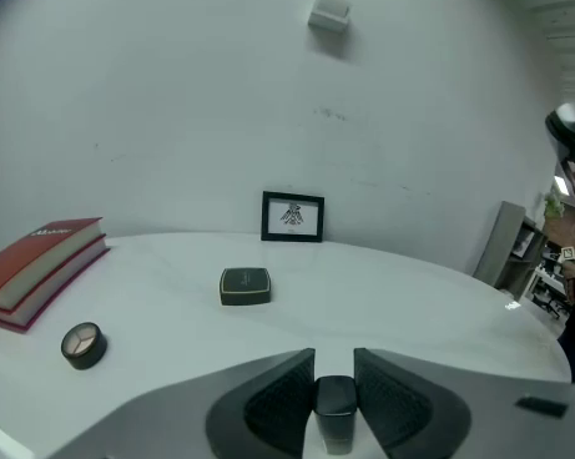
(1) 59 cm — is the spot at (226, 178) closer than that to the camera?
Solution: yep
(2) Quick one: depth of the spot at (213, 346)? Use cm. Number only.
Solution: 17
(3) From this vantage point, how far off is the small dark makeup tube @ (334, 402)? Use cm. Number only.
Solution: 8
